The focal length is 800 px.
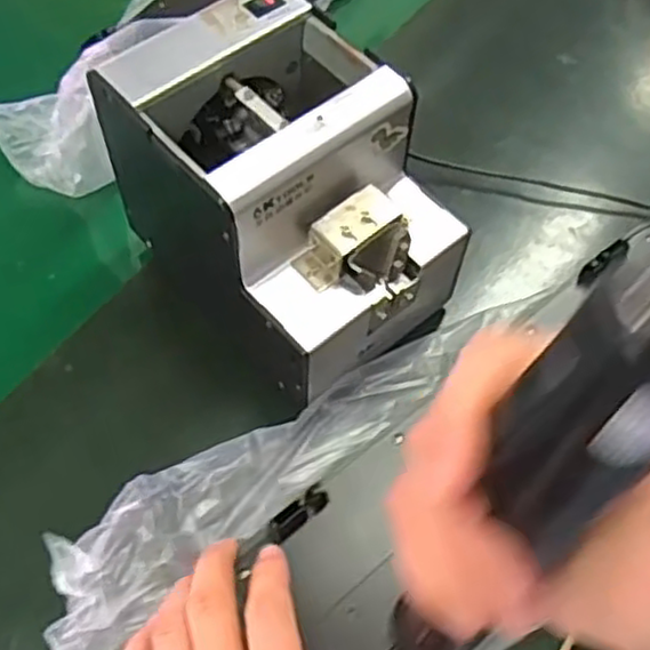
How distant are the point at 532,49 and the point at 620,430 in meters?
0.53

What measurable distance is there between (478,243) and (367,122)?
0.565ft

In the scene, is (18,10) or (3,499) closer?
(3,499)

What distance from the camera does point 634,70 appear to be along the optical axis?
0.65m

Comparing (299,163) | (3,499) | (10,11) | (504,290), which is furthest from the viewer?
(10,11)

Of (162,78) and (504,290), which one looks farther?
(504,290)

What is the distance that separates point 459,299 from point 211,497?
225 millimetres

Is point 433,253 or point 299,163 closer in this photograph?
point 299,163

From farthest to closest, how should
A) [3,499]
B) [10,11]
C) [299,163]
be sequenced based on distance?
[10,11]
[3,499]
[299,163]

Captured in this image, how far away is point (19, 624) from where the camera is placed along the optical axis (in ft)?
1.34

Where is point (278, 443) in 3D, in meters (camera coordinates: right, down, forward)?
(-0.027, 0.068, 0.453)

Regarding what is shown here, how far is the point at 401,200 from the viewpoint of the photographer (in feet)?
1.53

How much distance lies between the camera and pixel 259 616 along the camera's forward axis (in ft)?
1.18

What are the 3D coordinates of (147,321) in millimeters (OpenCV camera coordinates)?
(-113, -2, 507)

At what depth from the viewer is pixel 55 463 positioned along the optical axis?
453 mm

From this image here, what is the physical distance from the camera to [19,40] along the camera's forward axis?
1.23 metres

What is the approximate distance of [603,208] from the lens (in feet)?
1.82

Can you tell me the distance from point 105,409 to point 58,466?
4.3 centimetres

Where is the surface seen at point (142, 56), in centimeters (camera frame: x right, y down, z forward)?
(-9.6, -14.1, 42.0)

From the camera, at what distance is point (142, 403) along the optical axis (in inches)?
18.83

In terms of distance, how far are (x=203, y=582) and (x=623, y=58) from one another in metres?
0.54

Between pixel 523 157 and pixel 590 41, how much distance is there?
15.8 cm

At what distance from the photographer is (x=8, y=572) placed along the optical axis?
42.1 centimetres
